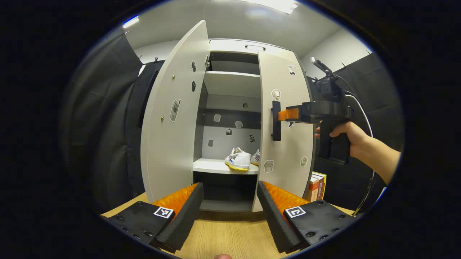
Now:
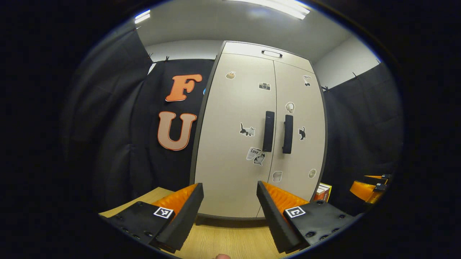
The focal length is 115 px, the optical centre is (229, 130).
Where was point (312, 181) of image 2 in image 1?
[304, 169]
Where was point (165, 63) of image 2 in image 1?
[155, 64]
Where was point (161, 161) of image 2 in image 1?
hidden
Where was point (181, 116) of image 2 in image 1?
hidden
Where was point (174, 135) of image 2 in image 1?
hidden
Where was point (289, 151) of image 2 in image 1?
[278, 139]
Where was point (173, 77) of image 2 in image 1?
hidden
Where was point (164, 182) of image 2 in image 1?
hidden
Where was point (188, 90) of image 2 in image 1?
hidden
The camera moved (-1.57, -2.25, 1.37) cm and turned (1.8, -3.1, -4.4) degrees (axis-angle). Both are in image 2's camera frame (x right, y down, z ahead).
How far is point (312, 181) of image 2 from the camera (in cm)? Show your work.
Same point in image 1: (304, 169)
Lens distortion: too large to triangulate
Depth ~ 33.0 cm
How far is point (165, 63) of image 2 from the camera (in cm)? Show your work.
Same point in image 1: (155, 64)
Lens distortion: too large to triangulate
Depth ~ 88.6 cm
